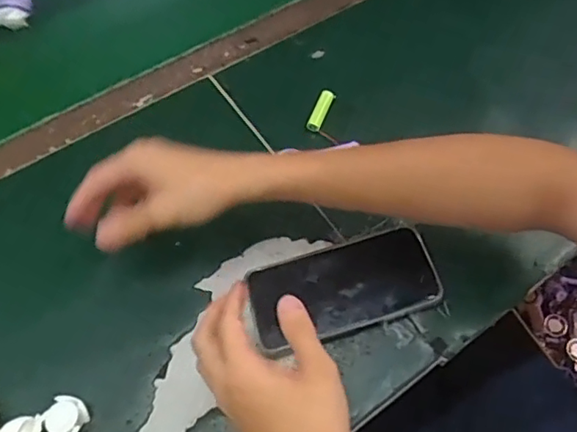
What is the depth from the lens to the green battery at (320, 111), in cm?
63.0
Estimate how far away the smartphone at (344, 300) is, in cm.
51.8
